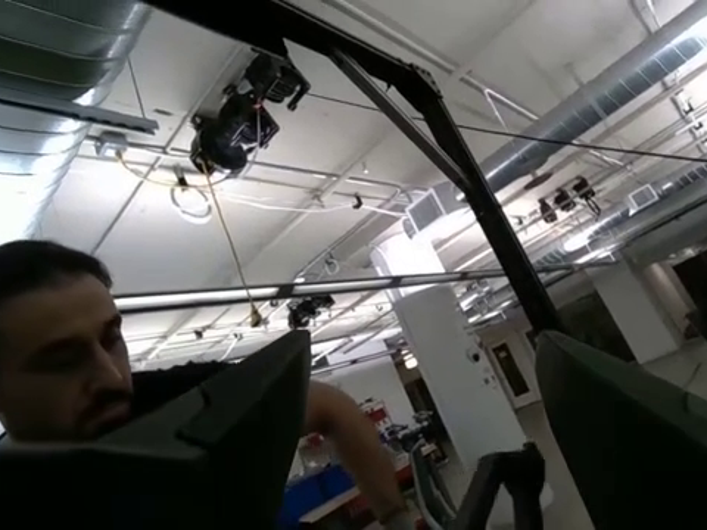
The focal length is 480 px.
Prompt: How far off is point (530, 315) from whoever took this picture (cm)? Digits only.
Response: 73

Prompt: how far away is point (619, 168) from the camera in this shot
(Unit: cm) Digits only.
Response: 529

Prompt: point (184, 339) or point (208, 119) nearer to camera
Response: point (208, 119)

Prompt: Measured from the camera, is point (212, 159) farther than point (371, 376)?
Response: no

